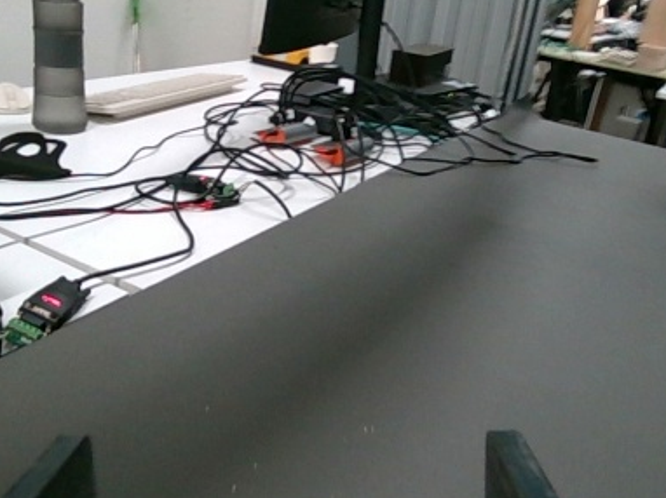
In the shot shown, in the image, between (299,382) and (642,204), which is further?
(642,204)

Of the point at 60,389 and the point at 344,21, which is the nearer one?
the point at 60,389

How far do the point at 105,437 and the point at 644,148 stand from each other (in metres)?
1.268

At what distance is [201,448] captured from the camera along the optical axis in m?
0.433

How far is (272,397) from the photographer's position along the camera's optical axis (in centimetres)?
48.7

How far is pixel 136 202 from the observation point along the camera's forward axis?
2.616 feet

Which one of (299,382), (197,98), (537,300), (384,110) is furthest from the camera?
(197,98)

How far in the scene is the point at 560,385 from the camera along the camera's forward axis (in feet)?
1.790

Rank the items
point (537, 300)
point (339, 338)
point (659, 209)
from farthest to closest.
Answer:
point (659, 209) > point (537, 300) > point (339, 338)

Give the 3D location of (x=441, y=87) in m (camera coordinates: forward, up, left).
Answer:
(1.464, 0.354, -0.238)

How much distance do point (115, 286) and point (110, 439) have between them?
0.208 m

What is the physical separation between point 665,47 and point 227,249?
2.459 m

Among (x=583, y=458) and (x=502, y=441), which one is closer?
(x=502, y=441)

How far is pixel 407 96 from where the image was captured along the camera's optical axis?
1.258 metres

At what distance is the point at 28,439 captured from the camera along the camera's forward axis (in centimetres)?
42.1

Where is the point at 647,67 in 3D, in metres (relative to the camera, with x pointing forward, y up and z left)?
(2.603, 0.715, -1.234)

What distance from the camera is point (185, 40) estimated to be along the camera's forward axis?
8.599 feet

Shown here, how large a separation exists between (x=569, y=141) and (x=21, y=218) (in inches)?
40.60

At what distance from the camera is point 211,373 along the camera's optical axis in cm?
50.5

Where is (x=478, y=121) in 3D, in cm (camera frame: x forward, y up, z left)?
(136.0, 26.1, -29.5)

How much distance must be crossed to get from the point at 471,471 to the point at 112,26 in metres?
2.572

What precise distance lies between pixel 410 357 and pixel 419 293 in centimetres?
11.7

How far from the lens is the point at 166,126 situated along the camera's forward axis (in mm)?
1115
